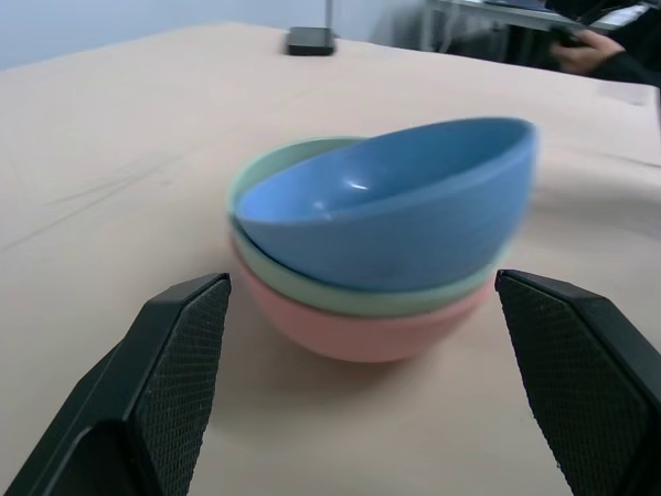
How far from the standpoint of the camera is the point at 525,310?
0.090 meters

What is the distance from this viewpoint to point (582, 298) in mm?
75

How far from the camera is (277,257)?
16.6 centimetres

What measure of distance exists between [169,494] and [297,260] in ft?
0.330

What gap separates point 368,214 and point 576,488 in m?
0.086

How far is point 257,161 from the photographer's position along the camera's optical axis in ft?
0.805

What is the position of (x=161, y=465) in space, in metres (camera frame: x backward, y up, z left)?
(-0.063, -0.032, 0.025)

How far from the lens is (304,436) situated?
186 mm

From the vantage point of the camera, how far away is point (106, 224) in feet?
1.024

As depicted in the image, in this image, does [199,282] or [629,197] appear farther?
[629,197]

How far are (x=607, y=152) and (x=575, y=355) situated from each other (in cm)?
45.1

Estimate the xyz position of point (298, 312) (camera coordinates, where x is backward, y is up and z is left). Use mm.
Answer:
(-172, -25, 13)

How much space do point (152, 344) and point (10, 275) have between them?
0.266 meters

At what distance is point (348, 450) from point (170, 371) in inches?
5.40

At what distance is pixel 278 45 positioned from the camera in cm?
74.1

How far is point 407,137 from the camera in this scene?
0.761ft

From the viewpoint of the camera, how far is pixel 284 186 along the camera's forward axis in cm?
23.6

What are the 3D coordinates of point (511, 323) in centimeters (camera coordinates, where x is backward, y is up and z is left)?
(-9.8, -1.7, -4.0)

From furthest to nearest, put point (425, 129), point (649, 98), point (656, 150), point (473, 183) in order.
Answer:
point (649, 98) > point (656, 150) > point (425, 129) > point (473, 183)

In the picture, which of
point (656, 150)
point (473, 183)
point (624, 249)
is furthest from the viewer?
point (656, 150)

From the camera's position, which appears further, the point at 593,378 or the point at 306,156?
the point at 306,156
